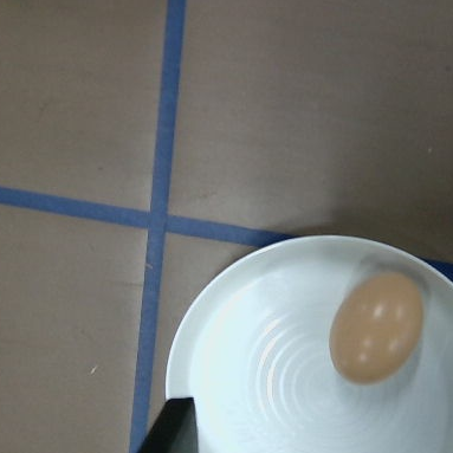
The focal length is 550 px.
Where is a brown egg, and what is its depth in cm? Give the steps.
Position in the image: (376, 331)
Endpoints: (347, 379), (405, 277)
Span in the image = √((405 - 347)² + (379 - 277)²) = 117 px
Physical span ≈ 6.0 cm
Distance from the camera = focal length × physical span / span in the image = 550 × 6.0 / 117 = 28.2 cm
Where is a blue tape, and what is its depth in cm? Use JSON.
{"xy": [157, 217], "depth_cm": 30.1}
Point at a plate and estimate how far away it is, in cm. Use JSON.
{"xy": [302, 441], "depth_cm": 31.5}
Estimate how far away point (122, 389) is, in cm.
32.5
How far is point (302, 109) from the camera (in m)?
0.281
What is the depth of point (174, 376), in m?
0.303
